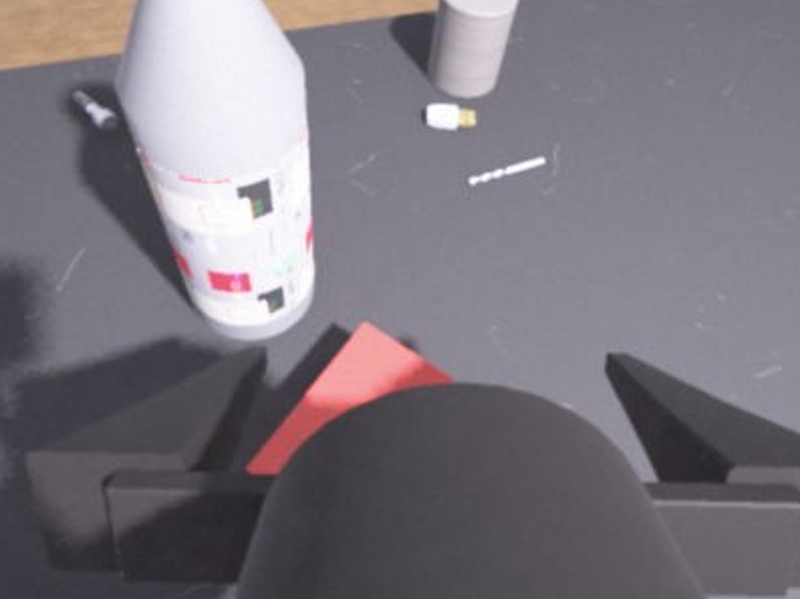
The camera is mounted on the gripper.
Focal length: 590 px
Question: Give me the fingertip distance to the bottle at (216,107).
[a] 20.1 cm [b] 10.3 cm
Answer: [b] 10.3 cm

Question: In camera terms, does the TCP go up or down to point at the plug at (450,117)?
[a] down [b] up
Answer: [b] up

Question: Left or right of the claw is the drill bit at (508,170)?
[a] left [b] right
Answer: [b] right

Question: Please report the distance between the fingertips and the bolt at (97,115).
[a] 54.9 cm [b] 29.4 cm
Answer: [b] 29.4 cm

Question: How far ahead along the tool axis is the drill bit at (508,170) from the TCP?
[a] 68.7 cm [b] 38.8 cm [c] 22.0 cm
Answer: [c] 22.0 cm

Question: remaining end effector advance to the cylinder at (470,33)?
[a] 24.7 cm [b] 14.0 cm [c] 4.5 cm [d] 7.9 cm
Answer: [a] 24.7 cm

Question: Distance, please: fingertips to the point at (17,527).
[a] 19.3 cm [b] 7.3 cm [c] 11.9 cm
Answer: [a] 19.3 cm

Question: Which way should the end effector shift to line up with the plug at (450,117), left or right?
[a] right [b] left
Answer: [a] right

